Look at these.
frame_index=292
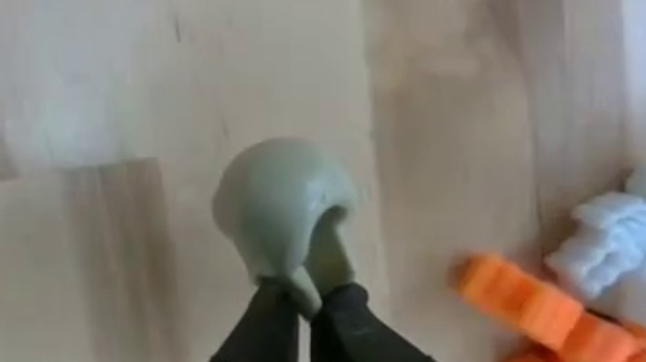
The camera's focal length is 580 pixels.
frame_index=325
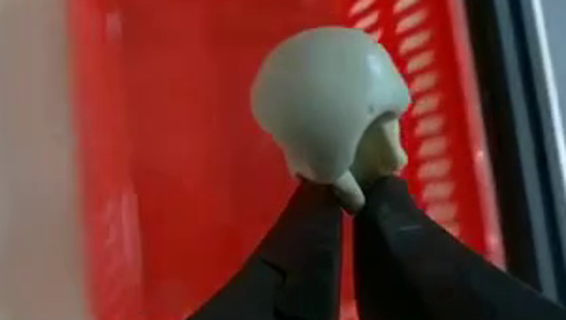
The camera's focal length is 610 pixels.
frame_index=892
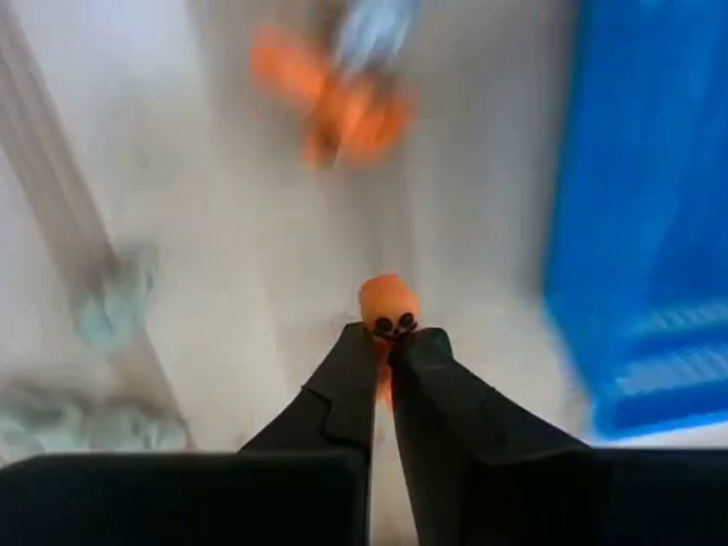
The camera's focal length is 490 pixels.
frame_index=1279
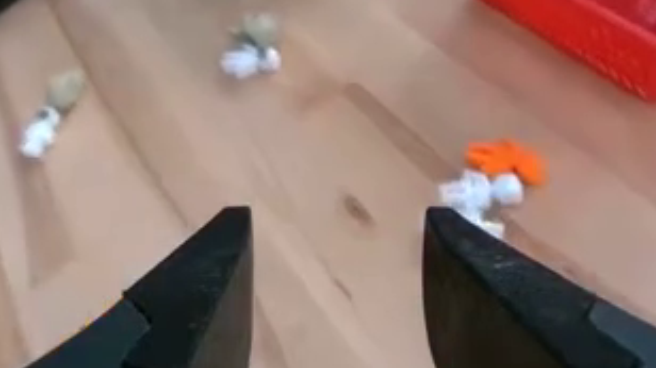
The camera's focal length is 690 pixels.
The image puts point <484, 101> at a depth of 14 in.
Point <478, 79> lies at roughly 14 in from the camera.
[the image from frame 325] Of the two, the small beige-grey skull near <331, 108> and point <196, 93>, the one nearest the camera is the small beige-grey skull near <331, 108>.
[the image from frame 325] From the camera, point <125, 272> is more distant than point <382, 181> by 3 in.
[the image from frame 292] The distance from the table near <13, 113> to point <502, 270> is 4 in.
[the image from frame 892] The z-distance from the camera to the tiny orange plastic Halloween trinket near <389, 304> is 4 in.
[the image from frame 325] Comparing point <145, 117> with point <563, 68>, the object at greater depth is point <563, 68>.
